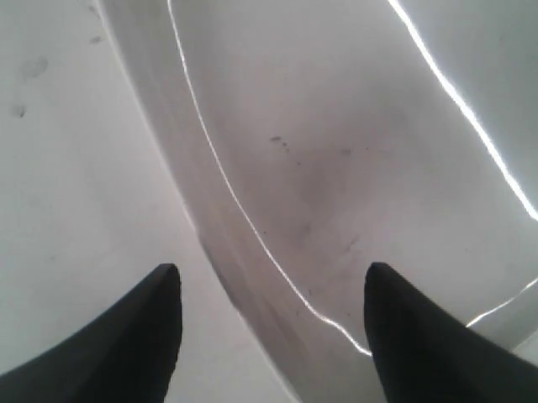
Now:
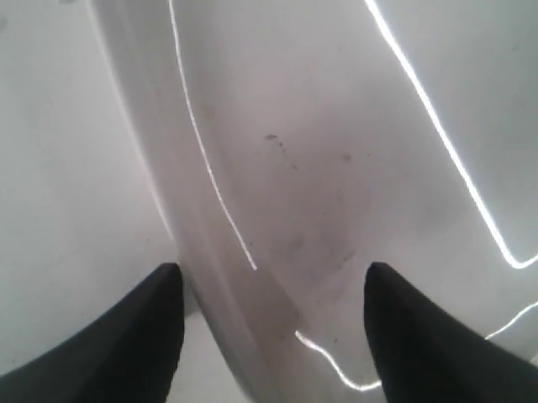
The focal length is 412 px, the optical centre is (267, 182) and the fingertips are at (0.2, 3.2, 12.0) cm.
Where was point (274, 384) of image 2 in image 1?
[295, 356]
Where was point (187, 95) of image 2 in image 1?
[195, 101]
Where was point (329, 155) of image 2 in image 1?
[330, 151]
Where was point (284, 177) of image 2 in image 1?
[290, 173]
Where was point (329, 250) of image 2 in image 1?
[335, 235]
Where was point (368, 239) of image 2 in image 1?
[372, 223]
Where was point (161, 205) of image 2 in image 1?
[182, 201]
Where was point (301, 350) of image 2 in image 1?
[316, 324]
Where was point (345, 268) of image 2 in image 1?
[353, 250]
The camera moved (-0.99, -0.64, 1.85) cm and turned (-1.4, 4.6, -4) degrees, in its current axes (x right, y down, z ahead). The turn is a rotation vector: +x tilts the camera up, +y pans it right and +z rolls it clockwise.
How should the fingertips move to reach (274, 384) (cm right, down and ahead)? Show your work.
In image 1: (295, 356)
Lens distortion: small
Corrected for the turn = (295, 356) rotated by (1.4, -4.6, 4) degrees = (250, 344)
Shift in y = 344 - 384 = -40 px
Pixels from centre = 344 - 182 = 162 px
Depth = (focal length · move down - pixels from centre · move ahead) / shift = (412 · (-0.64) - 162 · 1.85) / (-40) = (-263.68 - 299.7) / (-40) = -563.38 / (-40) = 14.1 cm
Right of the camera = (x - centre x) · depth / focal length = (274 - 267) · 14.1 / 412 = 0.2 cm
Down from the camera = (y - centre y) · depth / focal length = (384 - 182) · 14.1 / 412 = 6.9 cm
Offset = (right, down, depth) - fingertips = (0.2, 6.9, 14.1) - (0.2, 3.2, 12.0) = (0.0, 3.7, 2.1) cm
Between the fingers? no
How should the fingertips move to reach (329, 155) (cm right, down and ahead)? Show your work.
In image 1: (330, 151)
Lens distortion: small
Corrected for the turn = (330, 151) rotated by (1.4, -4.6, 4) degrees = (299, 144)
Shift in x = 299 - 329 = -30 px
Pixels from centre = 299 - 267 = 32 px
Depth = (focal length · move right - pixels from centre · move ahead) / shift = (412 · (-0.99) - 32 · 1.85) / (-30) = (-407.88 - 59.2) / (-30) = -467.08 / (-30) = 15.6 cm
Right of the camera = (x - centre x) · depth / focal length = (329 - 267) · 15.6 / 412 = 2.3 cm
Down from the camera = (y - centre y) · depth / focal length = (155 - 182) · 15.6 / 412 = -1.0 cm
Offset = (right, down, depth) - fingertips = (2.3, -1.0, 15.6) - (0.2, 3.2, 12.0) = (2.1, -4.2, 3.6) cm
Between the fingers? no
